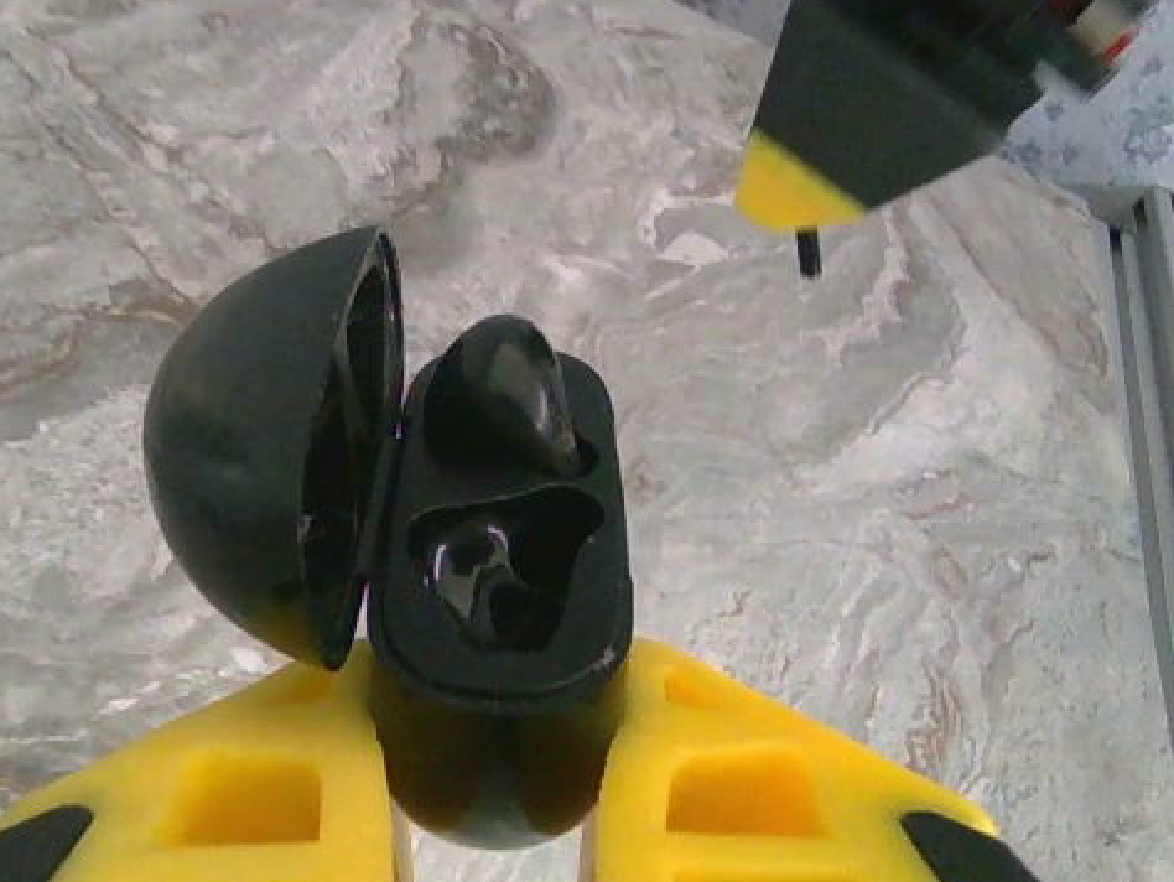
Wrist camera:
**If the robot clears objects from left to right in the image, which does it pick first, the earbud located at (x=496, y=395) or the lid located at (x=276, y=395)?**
the lid

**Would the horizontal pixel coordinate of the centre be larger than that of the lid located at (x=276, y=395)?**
yes

